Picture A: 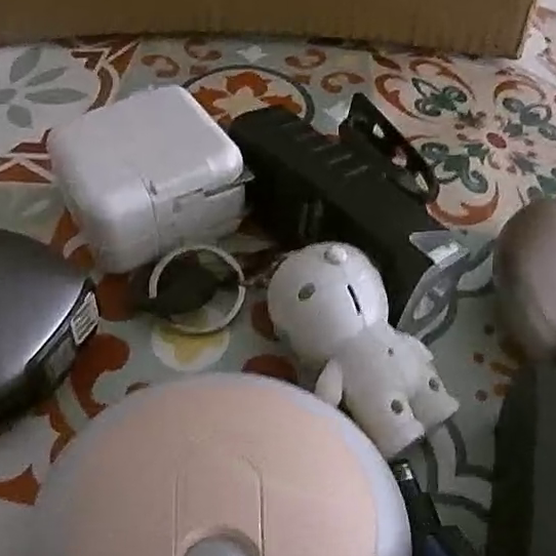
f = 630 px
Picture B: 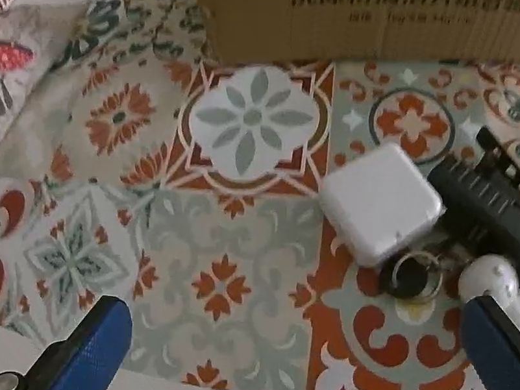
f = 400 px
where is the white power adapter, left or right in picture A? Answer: left
